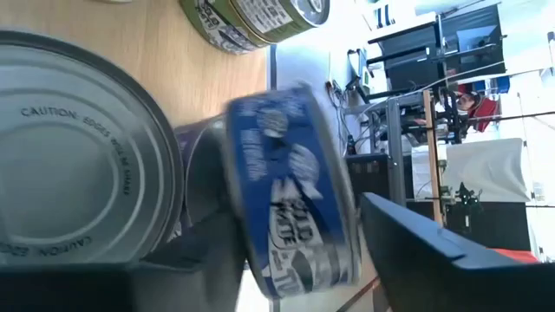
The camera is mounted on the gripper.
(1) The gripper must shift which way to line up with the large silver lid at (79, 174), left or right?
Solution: Left
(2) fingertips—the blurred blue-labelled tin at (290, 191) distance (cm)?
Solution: 2.5 cm
